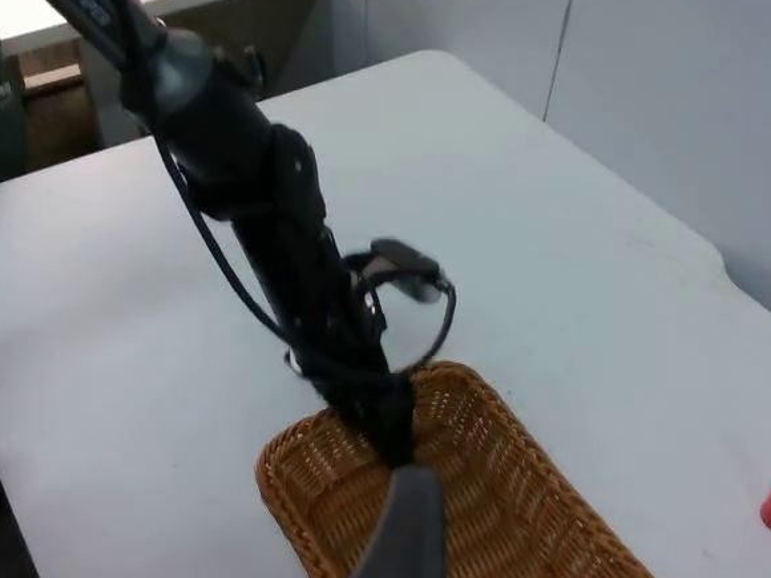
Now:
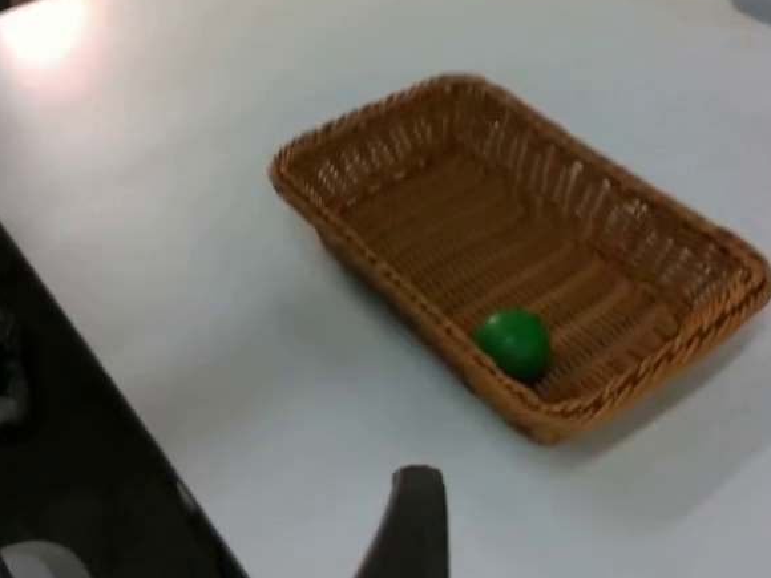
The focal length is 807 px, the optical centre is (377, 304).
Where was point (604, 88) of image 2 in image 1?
[590, 360]
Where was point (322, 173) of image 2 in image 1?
[309, 458]
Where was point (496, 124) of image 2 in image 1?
[481, 420]
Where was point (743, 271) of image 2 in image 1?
out of view
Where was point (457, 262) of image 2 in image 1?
hidden
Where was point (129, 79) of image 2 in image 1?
[136, 283]
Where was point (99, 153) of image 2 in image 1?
[96, 377]
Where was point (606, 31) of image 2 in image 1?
[599, 287]
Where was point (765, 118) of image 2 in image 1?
[738, 423]
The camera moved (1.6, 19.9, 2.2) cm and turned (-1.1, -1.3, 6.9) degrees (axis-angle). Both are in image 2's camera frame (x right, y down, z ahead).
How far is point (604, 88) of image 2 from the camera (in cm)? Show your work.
Match in image 1: (590, 360)
Lens distortion: small
With the camera's turn undone = (590, 360) rotated by (1.1, 1.3, -6.9) degrees = (614, 318)
Shift in y = 318 - 88 = 230 px
Pixels from centre = 318 - 304 = 14 px
Depth = (focal length * move down - pixels from centre * move ahead) / shift = (807 * 19.9 - 14 * 2.2) / 230 = (16059.3 - 30.8) / 230 = 16028.5 / 230 = 69.7 cm
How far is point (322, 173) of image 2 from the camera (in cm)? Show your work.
Match in image 1: (309, 458)
Lens distortion: small
With the camera's turn undone = (309, 458) rotated by (1.1, 1.3, -6.9) degrees = (346, 448)
Shift in y = 448 - 173 = 275 px
Pixels from centre = 448 - 304 = 144 px
Depth = (focal length * move down - pixels from centre * move ahead) / shift = (807 * 19.9 - 144 * 2.2) / 275 = (16059.3 - 316.8) / 275 = 15742.5 / 275 = 57.2 cm
